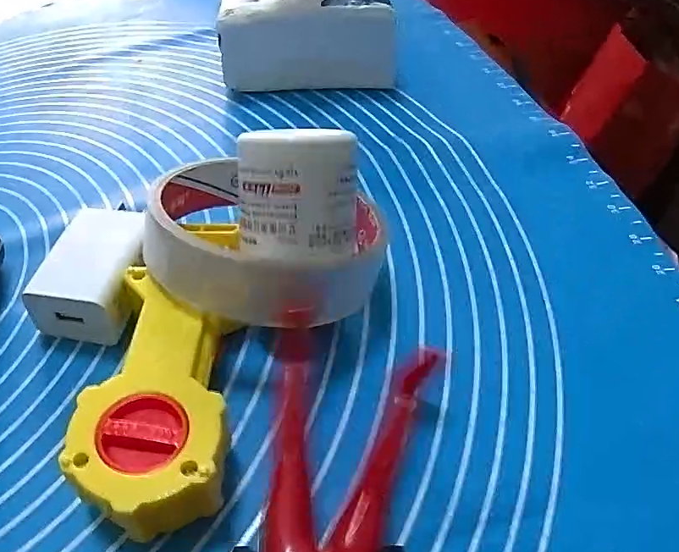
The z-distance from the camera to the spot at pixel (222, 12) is 30.4 cm.
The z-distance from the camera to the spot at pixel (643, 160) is 76.1 cm.
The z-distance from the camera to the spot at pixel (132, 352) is 17.9 cm.
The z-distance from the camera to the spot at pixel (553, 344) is 21.8 cm.
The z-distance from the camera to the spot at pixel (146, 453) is 15.8 cm.
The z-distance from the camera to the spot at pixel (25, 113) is 33.4 cm.
